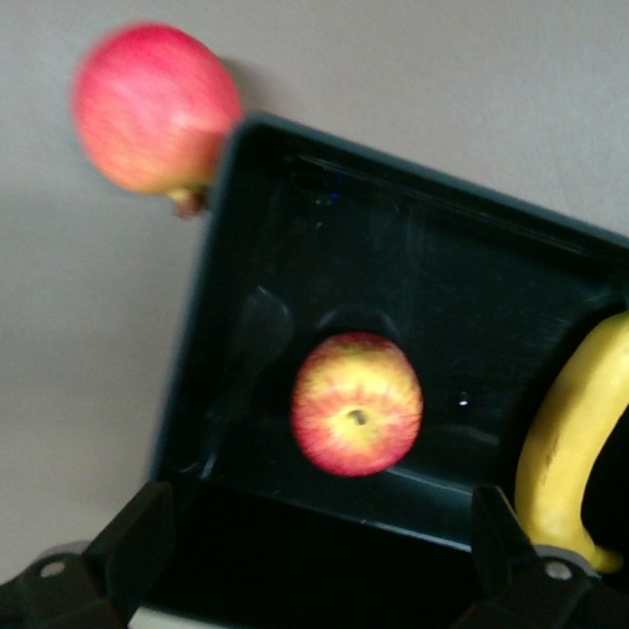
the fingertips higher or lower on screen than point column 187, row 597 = higher
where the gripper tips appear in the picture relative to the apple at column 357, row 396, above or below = below
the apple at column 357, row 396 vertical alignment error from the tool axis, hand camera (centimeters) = 1.6 up
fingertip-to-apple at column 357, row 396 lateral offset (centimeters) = 1.2 to the right
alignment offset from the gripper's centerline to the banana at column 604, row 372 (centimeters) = 15.2 to the right and 2.2 up
